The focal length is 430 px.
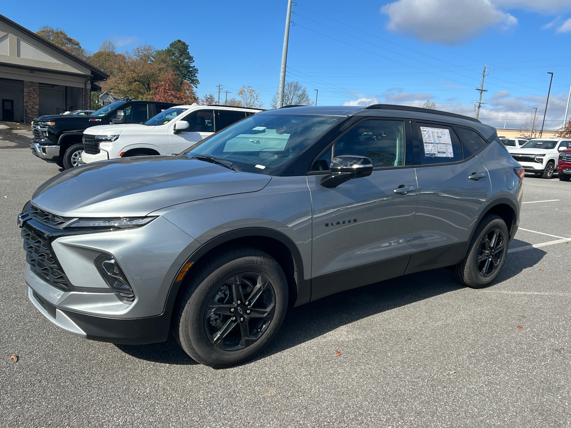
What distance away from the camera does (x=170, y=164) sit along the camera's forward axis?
3305 millimetres

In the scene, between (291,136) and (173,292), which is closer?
(173,292)

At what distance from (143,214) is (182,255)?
1.05ft

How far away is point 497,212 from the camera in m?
4.81

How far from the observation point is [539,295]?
4.58m

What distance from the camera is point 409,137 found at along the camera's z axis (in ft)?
12.7

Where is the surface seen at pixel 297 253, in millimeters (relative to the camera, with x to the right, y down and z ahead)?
(84, 277, 2988)

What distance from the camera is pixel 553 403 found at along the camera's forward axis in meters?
2.71

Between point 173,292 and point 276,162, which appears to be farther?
point 276,162

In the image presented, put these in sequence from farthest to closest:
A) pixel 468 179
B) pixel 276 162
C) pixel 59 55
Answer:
pixel 59 55 > pixel 468 179 > pixel 276 162

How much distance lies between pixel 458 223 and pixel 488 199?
1.74 ft

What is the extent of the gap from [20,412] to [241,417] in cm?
121

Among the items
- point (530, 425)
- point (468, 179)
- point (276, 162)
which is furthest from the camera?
point (468, 179)

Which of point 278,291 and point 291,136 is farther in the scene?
point 291,136

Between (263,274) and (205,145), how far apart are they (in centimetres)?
173

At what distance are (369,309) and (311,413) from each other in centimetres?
166

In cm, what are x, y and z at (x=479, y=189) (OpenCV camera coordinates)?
(194, -25, 427)

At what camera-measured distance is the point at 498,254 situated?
4766mm

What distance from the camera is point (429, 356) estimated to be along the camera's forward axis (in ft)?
10.5

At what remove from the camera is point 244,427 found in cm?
235

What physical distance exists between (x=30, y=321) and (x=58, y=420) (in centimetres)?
131

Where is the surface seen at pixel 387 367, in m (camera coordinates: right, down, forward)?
(0.72, 1.09, 3.01)

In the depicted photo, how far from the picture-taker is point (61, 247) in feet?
7.96
